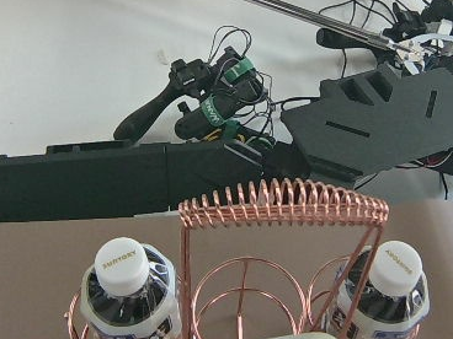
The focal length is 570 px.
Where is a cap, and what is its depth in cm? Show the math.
Pixel: (122, 261)
Endpoints: (121, 237), (121, 296)
Size in pixels = 296 - 237 = 59 px
True size ≈ 3.3 cm
Depth = focal length · true size / size in pixels = 570 · 3.3 / 59 = 31.9 cm
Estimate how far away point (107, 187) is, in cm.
60.7
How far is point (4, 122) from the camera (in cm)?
77.1
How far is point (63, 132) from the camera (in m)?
0.770
